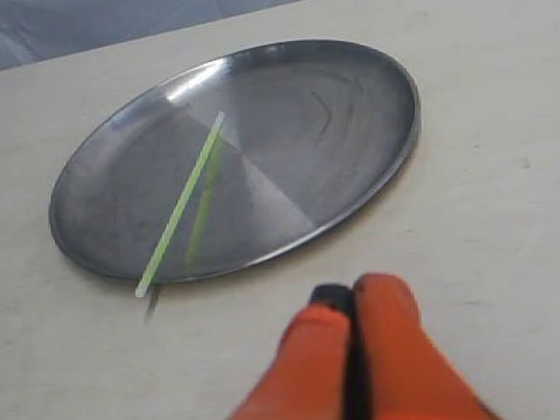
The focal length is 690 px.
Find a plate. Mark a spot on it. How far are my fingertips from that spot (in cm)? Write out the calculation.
Where the fingertips would meet: at (357, 341), depth ≈ 12.0 cm
Plate: at (323, 114), depth ≈ 49.5 cm
Forward = object depth - fingertip depth = 49.5 - 12.0 = 37.5 cm
Right of the fingertips ≈ -1.9 cm
Down from the fingertips ≈ -5.6 cm
Distance = sqrt(forward^2 + right^2 + down^2) = sqrt(37.5^2 + (-1.9)^2 + (-5.6)^2) = 38.0 cm
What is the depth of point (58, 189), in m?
0.49
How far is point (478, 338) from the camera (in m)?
0.31
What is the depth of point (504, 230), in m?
0.36
